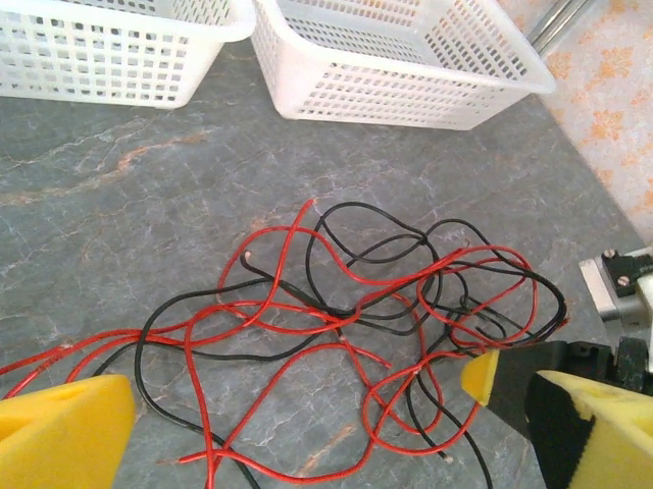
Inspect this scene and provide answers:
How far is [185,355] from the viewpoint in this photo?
25.7 cm

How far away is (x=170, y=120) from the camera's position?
0.350m

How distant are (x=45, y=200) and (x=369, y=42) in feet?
1.453

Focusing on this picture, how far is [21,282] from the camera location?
0.796 ft

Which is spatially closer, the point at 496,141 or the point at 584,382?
the point at 584,382

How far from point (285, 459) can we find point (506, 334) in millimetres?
235

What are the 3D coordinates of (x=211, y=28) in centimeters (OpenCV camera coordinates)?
(-7.3, -14.4, 26.3)

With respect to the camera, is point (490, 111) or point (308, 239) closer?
point (308, 239)

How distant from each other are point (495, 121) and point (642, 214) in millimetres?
282

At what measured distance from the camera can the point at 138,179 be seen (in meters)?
0.309

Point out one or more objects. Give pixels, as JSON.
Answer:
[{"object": "cables", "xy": [347, 309]}]

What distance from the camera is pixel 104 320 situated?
0.819ft

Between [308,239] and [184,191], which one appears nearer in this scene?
[184,191]

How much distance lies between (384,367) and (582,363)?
0.133 metres

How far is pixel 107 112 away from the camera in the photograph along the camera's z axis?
1.080 feet

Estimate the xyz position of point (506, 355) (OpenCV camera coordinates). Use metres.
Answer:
(0.112, 0.066, 0.241)

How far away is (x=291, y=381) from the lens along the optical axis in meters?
0.275

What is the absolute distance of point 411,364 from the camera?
0.318 metres
